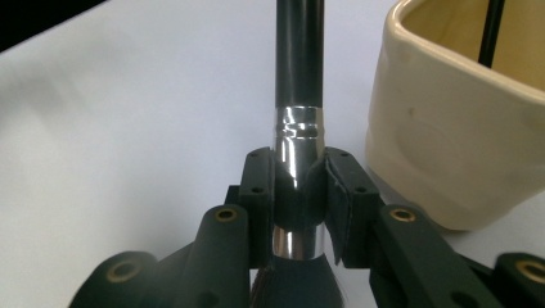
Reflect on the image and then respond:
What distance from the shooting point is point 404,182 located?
16.2 cm

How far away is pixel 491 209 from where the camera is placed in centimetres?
12.9

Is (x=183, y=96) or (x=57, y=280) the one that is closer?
(x=57, y=280)

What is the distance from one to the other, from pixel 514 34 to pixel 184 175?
0.221m

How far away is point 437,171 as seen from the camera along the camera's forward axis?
0.427 feet

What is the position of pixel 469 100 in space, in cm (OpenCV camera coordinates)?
(6.8, -1.8, 9.5)

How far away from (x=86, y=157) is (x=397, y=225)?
27.3 cm

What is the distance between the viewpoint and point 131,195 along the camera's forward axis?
220mm

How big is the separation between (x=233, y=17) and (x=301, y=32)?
11.43 inches

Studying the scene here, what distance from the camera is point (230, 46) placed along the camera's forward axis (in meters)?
0.301

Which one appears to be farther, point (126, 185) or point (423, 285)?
point (126, 185)

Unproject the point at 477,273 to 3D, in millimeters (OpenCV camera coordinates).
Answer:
(45, 26, 61)

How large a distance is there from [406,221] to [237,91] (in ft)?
0.719

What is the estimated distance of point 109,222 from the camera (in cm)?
21.0

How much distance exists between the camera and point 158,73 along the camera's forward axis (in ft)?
0.980

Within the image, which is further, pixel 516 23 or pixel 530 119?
pixel 516 23

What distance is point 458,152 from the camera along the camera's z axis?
0.370 ft
